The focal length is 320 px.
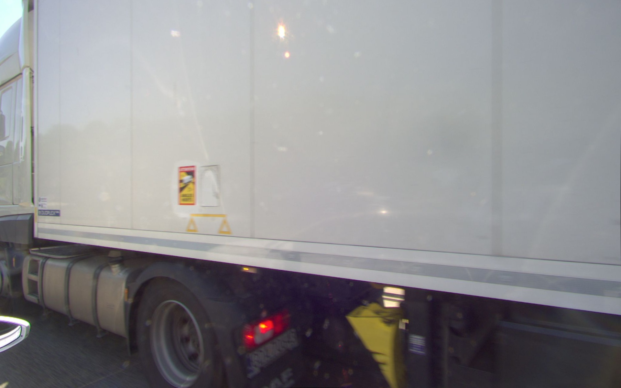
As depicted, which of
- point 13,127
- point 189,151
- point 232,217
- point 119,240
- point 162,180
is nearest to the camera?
point 232,217

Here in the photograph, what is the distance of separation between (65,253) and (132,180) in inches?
68.4

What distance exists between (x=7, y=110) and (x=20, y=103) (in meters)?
0.50

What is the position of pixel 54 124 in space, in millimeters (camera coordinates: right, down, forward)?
(-2489, -697, 3077)

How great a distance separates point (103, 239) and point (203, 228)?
1.09 meters

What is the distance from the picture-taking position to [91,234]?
270 centimetres

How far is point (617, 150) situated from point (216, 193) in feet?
5.99

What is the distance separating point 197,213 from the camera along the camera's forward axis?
79.5 inches

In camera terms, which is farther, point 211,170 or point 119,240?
point 119,240

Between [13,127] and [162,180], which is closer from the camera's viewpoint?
[162,180]

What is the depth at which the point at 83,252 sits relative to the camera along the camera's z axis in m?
3.45

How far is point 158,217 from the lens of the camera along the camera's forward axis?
2.21 metres

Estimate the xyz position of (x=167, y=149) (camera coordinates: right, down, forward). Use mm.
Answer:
(-988, -331, 2183)

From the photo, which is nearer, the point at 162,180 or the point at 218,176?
the point at 218,176

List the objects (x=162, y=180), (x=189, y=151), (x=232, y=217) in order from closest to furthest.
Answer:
(x=232, y=217) → (x=189, y=151) → (x=162, y=180)

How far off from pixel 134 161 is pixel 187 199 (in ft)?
2.13

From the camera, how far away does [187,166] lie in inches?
81.8

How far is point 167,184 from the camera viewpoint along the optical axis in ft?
7.20

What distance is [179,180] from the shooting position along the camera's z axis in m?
2.13

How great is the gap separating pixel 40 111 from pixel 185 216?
2.70 m

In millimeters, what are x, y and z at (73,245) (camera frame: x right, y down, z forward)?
(-2367, 434, 3164)

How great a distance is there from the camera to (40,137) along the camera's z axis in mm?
3426

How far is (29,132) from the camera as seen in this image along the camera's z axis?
3648mm
